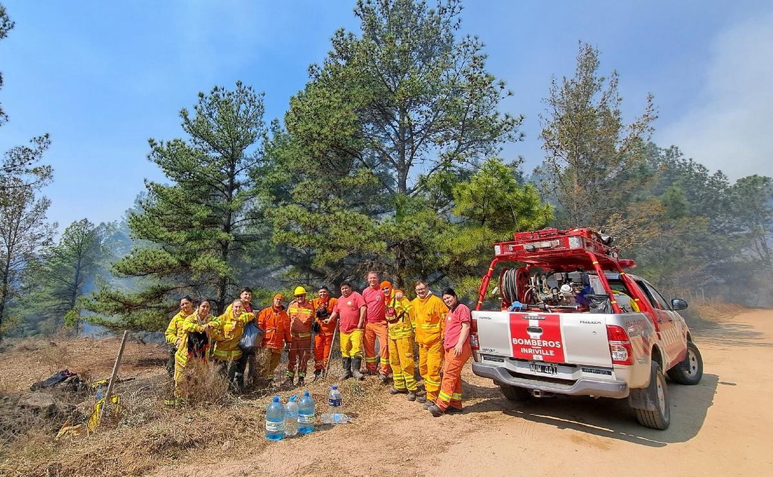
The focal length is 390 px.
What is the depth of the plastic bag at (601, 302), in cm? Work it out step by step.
Edge pixels: (588, 304), (611, 304)
Actual span ≈ 30.1 cm
Span in pixels = 611 - 588 = 23 px
Distance from the camera = focal length · actual span / span in pixels = 390 · 30.1 / 23 = 510.4 cm
